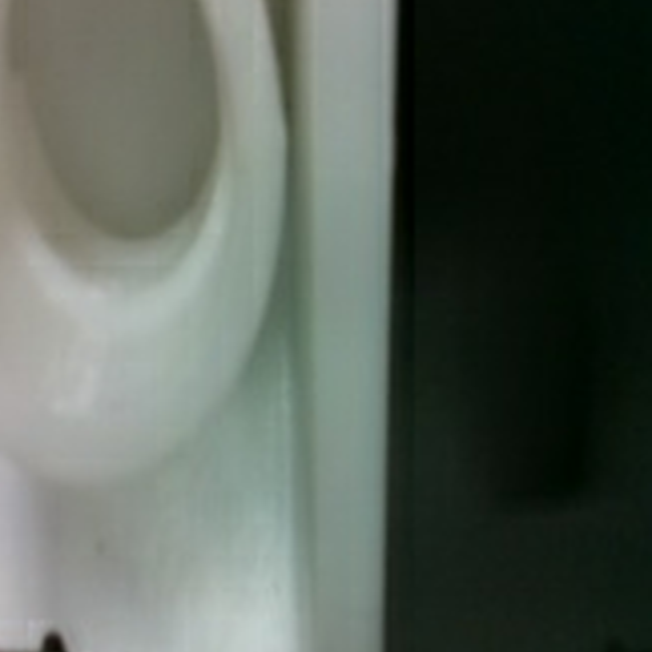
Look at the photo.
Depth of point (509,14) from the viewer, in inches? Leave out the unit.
3.2

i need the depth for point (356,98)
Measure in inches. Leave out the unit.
3.0

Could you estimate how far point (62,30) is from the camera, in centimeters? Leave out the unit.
7.4

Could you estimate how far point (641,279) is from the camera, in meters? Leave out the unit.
0.092

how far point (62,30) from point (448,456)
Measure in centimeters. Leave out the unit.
6.1

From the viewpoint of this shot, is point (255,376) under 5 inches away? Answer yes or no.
yes

